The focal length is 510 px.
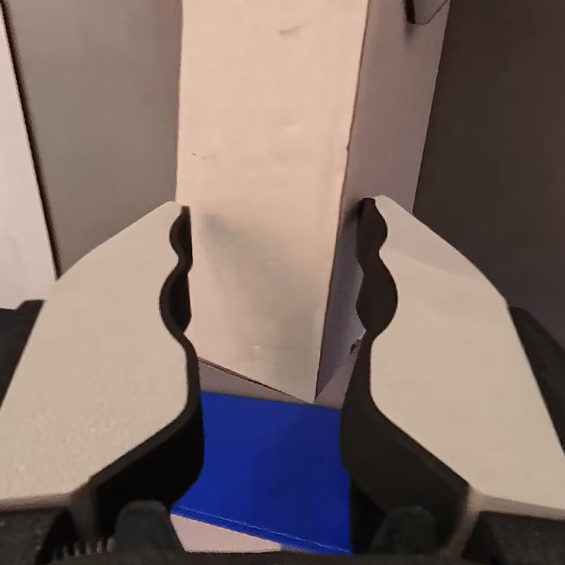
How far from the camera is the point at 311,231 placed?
0.434 ft

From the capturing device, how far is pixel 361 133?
126 millimetres

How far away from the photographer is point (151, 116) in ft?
0.904

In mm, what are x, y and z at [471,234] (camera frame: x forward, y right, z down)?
(218, 82, -22)

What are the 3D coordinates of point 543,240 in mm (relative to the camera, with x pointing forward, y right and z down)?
(206, 106, -19)

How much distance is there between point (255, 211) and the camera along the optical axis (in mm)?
137

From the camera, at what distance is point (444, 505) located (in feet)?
0.219

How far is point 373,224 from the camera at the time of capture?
4.77 inches

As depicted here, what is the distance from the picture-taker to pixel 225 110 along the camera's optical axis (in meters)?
0.132

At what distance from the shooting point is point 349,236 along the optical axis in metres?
0.138

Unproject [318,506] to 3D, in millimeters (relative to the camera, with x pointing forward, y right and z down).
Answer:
(191, 13, 78)

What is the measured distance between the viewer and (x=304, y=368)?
147 millimetres
